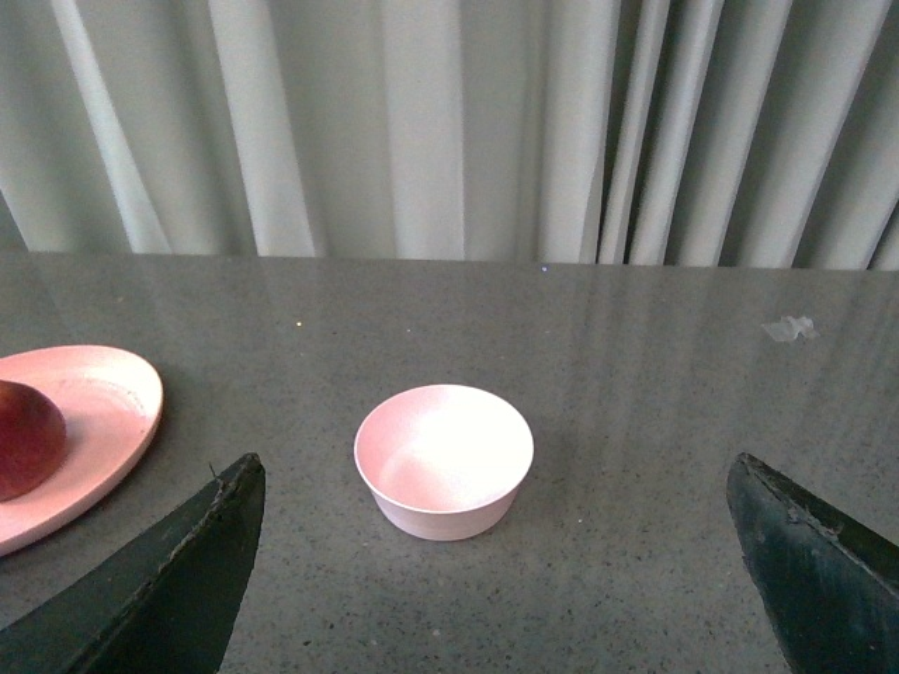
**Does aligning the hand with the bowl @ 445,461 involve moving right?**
no

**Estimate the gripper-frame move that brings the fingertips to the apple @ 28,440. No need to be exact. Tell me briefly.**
You'd move 31 centimeters left, 18 centimeters down and 23 centimeters forward.

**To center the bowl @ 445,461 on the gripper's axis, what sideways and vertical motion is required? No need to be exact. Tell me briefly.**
Move 1 centimeter left and 23 centimeters down.

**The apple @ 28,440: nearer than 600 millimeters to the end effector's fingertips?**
yes

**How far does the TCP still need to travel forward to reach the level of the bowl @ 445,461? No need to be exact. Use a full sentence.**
The approach-axis offset between the TCP and the bowl @ 445,461 is 25 centimeters.

